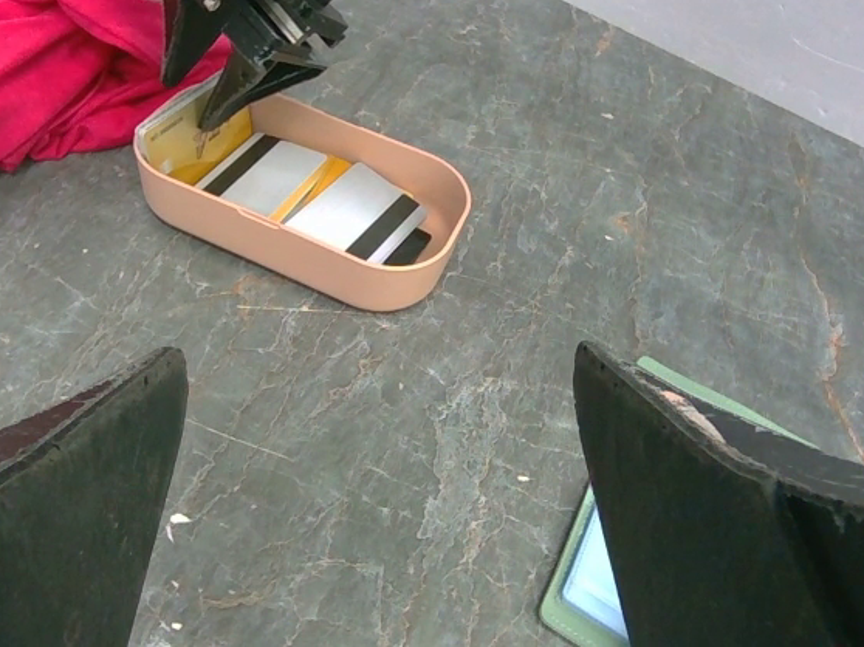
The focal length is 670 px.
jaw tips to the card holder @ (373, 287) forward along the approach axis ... 136 mm
